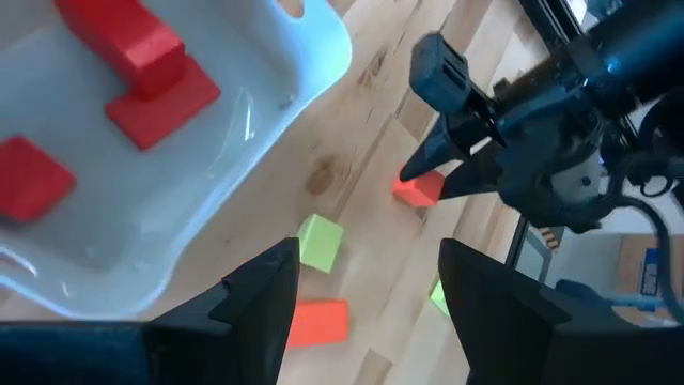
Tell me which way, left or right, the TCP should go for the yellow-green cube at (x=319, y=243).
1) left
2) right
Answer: 1) left
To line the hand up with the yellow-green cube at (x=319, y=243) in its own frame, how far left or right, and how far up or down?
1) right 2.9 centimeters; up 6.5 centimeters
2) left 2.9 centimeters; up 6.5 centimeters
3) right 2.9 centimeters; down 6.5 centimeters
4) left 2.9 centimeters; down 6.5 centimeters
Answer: 4) left 2.9 centimeters; down 6.5 centimeters
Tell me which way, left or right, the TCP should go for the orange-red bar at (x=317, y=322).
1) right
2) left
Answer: 2) left
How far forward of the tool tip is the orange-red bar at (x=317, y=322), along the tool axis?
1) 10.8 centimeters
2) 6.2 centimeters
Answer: 1) 10.8 centimeters
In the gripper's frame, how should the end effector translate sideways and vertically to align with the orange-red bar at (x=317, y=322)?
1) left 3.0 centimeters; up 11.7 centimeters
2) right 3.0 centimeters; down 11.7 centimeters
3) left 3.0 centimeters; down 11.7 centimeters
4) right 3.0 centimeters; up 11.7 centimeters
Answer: 3) left 3.0 centimeters; down 11.7 centimeters
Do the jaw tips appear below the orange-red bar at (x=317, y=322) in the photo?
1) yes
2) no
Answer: 2) no
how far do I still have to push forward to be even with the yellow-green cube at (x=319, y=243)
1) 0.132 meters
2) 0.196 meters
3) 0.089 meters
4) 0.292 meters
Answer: 1) 0.132 meters
